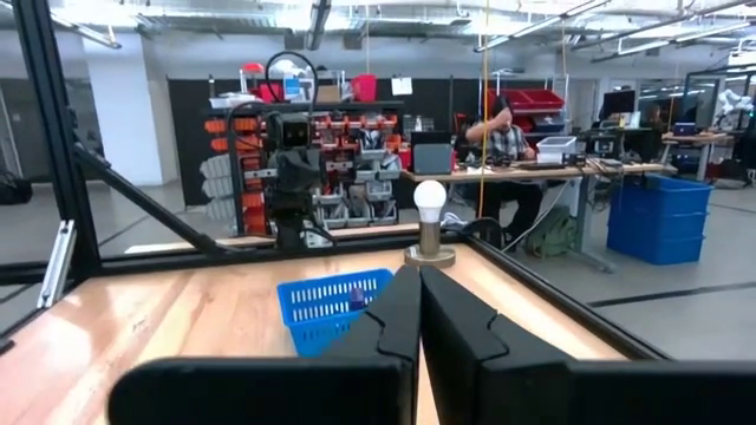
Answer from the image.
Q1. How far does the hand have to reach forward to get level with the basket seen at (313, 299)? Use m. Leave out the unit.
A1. 0.338

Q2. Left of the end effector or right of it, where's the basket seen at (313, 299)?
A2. left

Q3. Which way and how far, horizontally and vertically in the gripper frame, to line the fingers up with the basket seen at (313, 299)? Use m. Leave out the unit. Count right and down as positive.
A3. [-0.100, 0.228]

